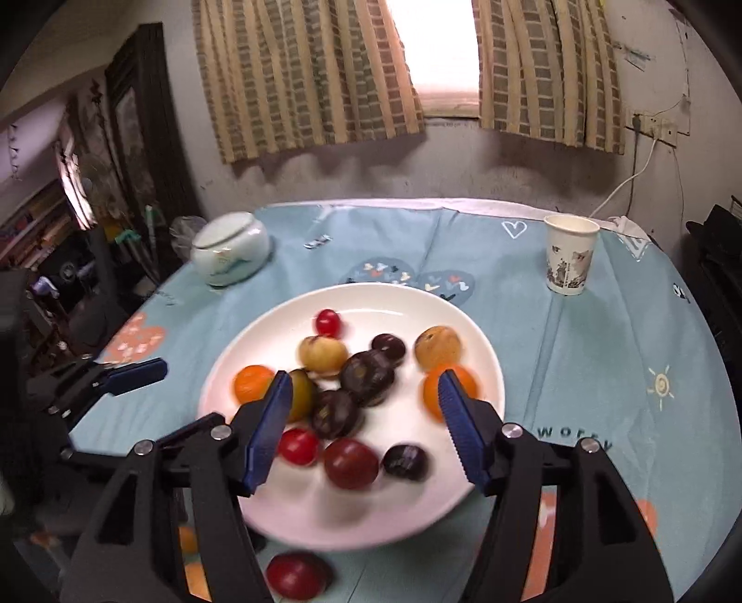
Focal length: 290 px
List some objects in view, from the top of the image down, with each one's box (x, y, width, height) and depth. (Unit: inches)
- white ceramic jar: [191, 212, 79, 75]; 15.2 in
- paper cup: [544, 214, 56, 81]; 9.6 in
- white plate: [199, 283, 306, 268]; 6.4 in
- red cherry tomato: [315, 309, 27, 30]; 10.8 in
- yellow fruit: [414, 326, 48, 46]; 8.6 in
- dark purple fruit: [371, 334, 36, 33]; 9.6 in
- yellow fruit: [298, 336, 51, 40]; 9.0 in
- dark purple fruit: [339, 350, 56, 57]; 8.5 in
- orange fruit: [421, 364, 58, 59]; 7.5 in
- orange fruit: [233, 365, 42, 39]; 8.4 in
- green fruit: [288, 369, 29, 54]; 7.8 in
- dark purple fruit: [311, 390, 50, 49]; 7.7 in
- red cherry tomato: [278, 428, 43, 39]; 7.0 in
- dark red fruit: [324, 438, 56, 52]; 6.1 in
- dark purple fruit: [382, 444, 47, 38]; 6.4 in

